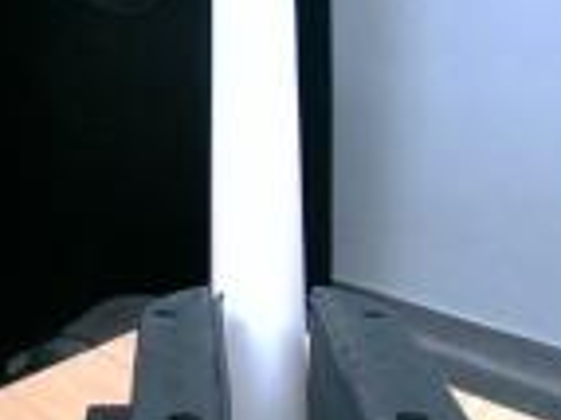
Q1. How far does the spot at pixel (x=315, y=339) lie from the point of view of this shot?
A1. 0.09 m

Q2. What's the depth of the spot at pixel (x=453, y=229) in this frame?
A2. 1.88 m

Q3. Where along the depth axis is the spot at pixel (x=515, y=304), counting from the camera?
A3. 1.82 m

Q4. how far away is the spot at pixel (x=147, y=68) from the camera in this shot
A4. 1.76 m

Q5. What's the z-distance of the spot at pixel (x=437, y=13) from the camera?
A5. 1.78 m

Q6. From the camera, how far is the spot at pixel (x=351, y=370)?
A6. 0.08 m

